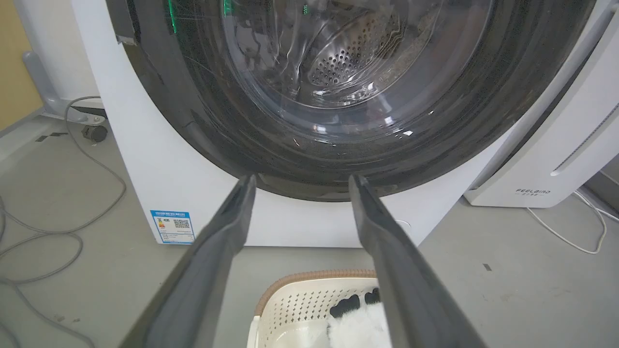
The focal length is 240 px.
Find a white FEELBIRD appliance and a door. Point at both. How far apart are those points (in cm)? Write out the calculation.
White FEELBIRD appliance: at (555, 160), depth ≈ 64.2 cm
Door: at (310, 165), depth ≈ 34.4 cm
Gap in the image plane ≈ 71.6 cm
Depth gap = 64.2 − 34.4 = 29.8 cm
Total distance = √(gap in the image plane² + depth gap²) = √(71.6² + 29.8²) = 77.6 cm
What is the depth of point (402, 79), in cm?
35.3
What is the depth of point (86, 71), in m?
0.740
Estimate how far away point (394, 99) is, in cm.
36.1
